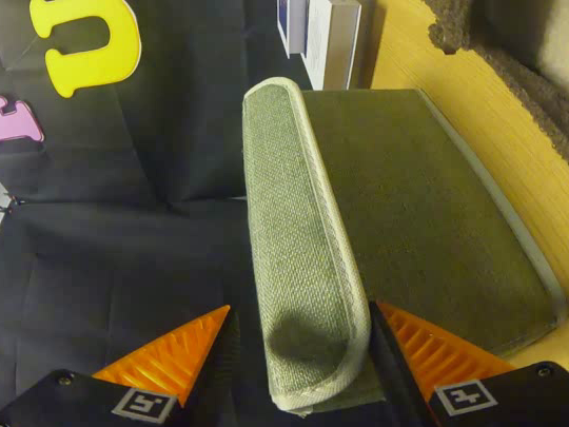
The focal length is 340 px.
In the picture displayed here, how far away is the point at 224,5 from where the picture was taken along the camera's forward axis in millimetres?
645

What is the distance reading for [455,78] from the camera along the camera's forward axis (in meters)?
0.241

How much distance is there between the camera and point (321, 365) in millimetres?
126

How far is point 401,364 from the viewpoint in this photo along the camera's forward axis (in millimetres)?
95

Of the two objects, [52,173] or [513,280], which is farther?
[52,173]

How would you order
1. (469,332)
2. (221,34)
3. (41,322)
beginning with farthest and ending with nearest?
(41,322)
(221,34)
(469,332)

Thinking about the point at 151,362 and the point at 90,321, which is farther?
the point at 90,321

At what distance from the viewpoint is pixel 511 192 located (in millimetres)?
204

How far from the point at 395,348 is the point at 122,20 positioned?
89.5cm

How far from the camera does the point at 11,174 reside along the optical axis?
39.97 inches

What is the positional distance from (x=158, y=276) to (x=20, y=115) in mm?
732

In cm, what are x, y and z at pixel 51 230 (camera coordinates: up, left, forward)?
(-9.6, 82.3, 102.5)

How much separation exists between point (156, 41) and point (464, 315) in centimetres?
86.9

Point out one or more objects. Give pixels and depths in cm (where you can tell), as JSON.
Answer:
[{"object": "box lid", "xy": [296, 245]}, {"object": "storage box", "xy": [428, 224], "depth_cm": 19.6}]

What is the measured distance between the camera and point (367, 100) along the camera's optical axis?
0.896 feet

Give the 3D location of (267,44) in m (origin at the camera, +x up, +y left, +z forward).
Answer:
(0.461, 0.046, 0.737)

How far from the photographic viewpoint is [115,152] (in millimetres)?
979

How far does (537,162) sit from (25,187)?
147.5 cm
